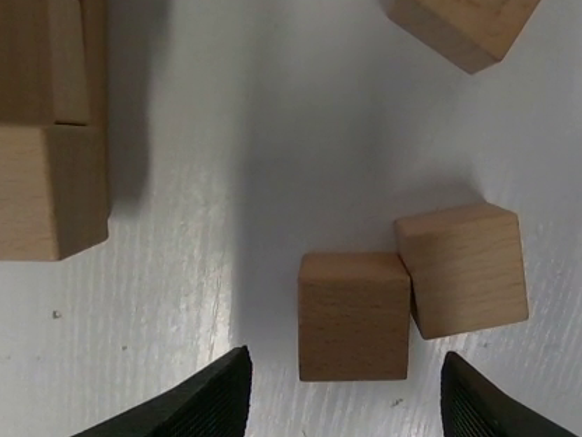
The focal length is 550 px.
With pixel x growing to the right, is the x of the tower seen at 4,109 minus the x of the tan cube seen at 354,315 negative or positive?
Answer: negative
Spin the picture a full turn in its own plane. Which side of the tower seen at 4,109 is the tan cube seen at 354,315 on then, right or left?
Answer: right
